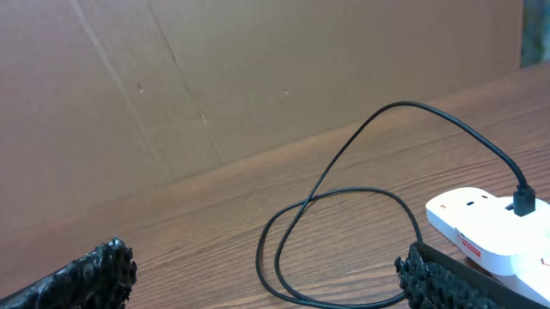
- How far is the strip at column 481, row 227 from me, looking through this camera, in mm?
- The depth is 226 mm.
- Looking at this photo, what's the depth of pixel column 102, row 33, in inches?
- 21.7 in, roughly.
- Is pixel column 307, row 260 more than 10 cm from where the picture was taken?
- yes
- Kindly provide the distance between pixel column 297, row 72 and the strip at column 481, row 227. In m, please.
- It's about 0.432 m.
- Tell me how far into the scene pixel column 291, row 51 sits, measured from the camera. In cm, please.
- Approximately 55.7 cm.
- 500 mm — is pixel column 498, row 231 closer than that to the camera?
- yes
